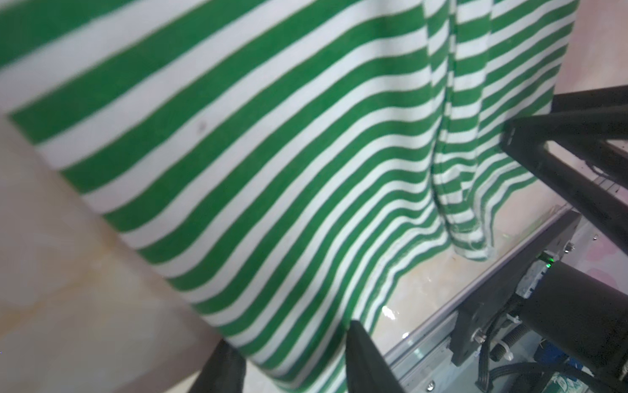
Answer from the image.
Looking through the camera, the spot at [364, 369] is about 7.6 cm away.
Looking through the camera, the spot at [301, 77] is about 5.9 cm away.
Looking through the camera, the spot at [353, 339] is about 8.7 cm away.
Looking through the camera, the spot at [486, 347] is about 25.6 cm away.
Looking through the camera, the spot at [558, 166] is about 10.8 cm away.
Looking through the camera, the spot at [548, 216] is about 25.4 cm away.
